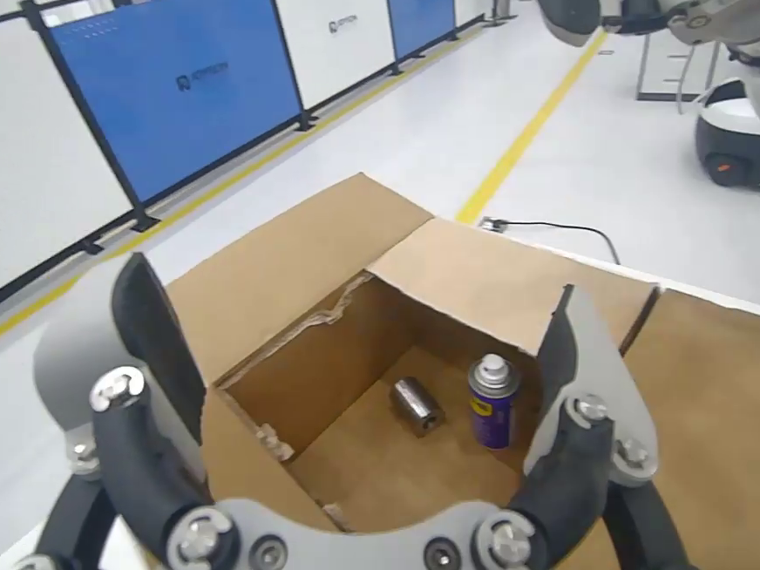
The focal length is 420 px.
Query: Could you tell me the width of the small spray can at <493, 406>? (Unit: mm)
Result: 37 mm
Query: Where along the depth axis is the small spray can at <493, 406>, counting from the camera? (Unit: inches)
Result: 14.1 in
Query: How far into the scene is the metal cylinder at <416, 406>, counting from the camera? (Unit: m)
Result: 0.433 m
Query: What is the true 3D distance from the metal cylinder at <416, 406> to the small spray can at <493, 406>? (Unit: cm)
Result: 9.6 cm
